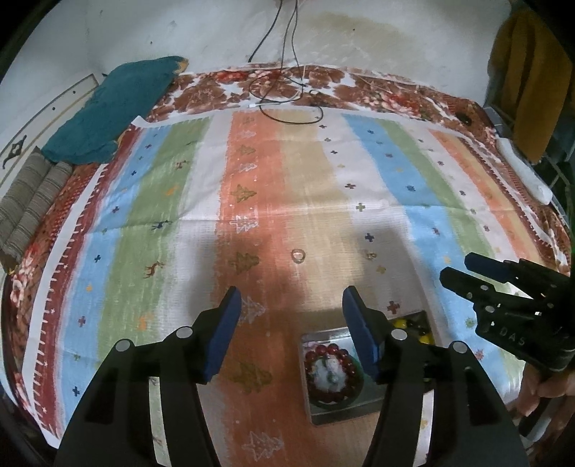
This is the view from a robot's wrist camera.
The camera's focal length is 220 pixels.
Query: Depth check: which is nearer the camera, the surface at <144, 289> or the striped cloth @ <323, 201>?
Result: The surface at <144, 289>
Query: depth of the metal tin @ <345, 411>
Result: About 18.2 centimetres
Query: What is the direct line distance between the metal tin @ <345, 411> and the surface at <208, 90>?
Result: About 90.9 centimetres
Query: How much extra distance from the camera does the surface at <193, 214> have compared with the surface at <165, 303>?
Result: About 8.5 centimetres
